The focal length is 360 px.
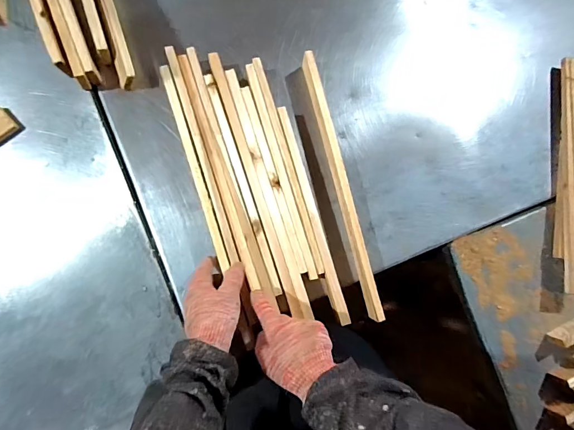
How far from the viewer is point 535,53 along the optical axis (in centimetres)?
72.7

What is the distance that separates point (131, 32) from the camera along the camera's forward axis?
2.363ft

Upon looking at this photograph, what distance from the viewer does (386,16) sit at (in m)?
0.73

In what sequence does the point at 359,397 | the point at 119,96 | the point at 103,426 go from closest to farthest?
1. the point at 359,397
2. the point at 103,426
3. the point at 119,96

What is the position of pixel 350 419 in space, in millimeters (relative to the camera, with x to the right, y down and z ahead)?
(74, 234, 408)

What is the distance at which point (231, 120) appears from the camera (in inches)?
24.87

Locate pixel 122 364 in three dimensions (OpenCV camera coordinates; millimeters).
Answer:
(-269, 245, 611)

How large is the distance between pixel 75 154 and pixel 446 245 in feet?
2.28

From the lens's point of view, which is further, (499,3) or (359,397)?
(499,3)

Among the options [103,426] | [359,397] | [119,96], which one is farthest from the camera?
[119,96]

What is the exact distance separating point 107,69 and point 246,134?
0.29m

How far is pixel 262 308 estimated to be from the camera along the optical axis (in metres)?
0.52

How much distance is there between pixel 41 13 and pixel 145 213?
364 millimetres

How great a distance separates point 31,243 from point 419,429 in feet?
2.27

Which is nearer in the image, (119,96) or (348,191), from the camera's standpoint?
(348,191)

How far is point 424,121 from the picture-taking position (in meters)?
0.69

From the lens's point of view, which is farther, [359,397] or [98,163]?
[98,163]

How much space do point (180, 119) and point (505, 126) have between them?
63.3cm

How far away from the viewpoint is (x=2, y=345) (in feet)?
1.99

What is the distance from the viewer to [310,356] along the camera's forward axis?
485 millimetres

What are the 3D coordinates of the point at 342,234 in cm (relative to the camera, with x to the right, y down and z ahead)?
(10.5, 3.7, 66.4)

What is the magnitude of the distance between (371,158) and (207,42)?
38.6cm

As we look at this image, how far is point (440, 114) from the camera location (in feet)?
2.35
